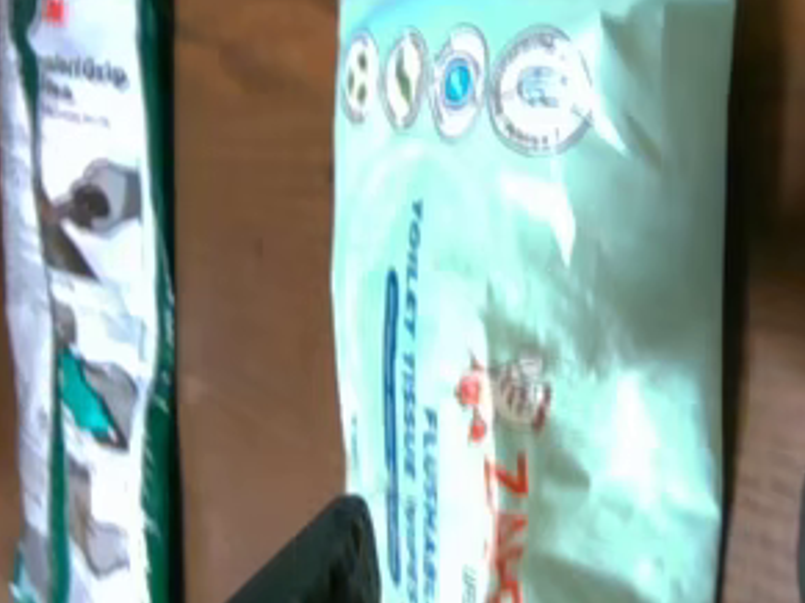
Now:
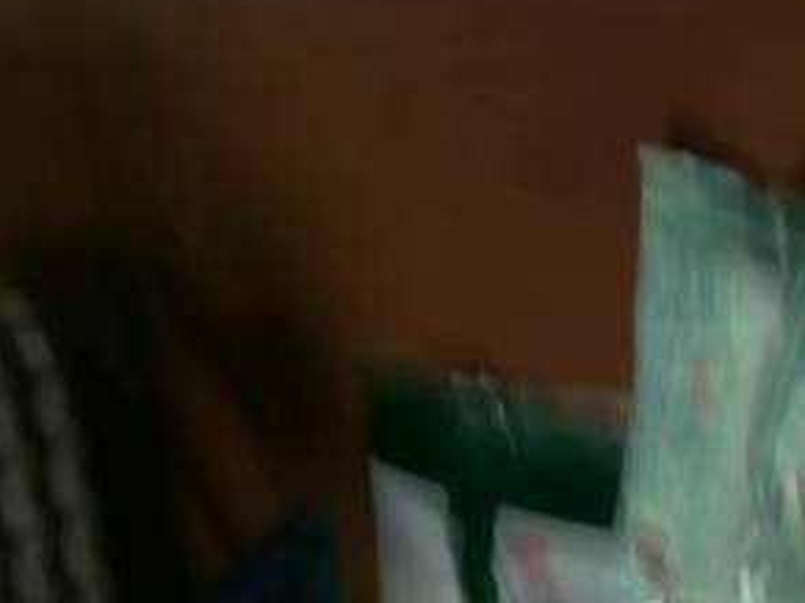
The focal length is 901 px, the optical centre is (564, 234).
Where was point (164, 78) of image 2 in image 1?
out of view
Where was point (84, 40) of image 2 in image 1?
out of view
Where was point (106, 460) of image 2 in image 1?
out of view
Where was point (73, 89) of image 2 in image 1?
out of view
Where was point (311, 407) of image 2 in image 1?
out of view
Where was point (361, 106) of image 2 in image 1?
out of view
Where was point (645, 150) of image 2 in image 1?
out of view
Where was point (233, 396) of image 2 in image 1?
out of view
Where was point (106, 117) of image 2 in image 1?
out of view
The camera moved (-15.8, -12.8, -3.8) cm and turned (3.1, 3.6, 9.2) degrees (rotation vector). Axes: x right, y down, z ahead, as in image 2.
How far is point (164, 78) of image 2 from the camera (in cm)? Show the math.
Match in image 1: out of view, so can't triangulate
Estimated depth ≈ 40.2 cm
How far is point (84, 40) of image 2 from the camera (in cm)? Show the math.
Match in image 1: out of view, so can't triangulate
Estimated depth ≈ 44.7 cm
